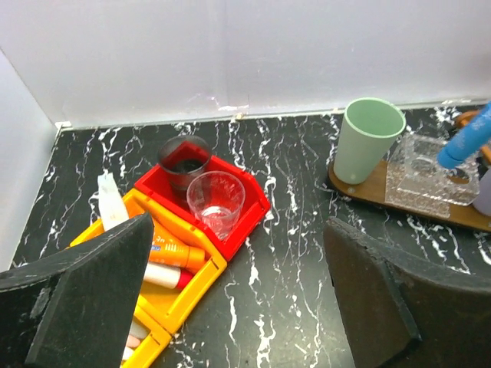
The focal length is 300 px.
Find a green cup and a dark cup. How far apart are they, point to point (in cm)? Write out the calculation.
Green cup: at (372, 126), depth ≈ 49.0 cm
Dark cup: at (185, 156), depth ≈ 50.4 cm
Difference in the image plane ≈ 31.2 cm
Depth difference = 50.4 − 49.0 = 1.4 cm
Total distance = √(difference in the image plane² + depth difference²) = √(31.2² + 1.4²) = 31.2 cm
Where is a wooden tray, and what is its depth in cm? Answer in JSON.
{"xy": [370, 192], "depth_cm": 51.4}
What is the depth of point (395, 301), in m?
0.080
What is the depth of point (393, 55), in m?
0.626
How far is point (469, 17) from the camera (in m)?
0.581
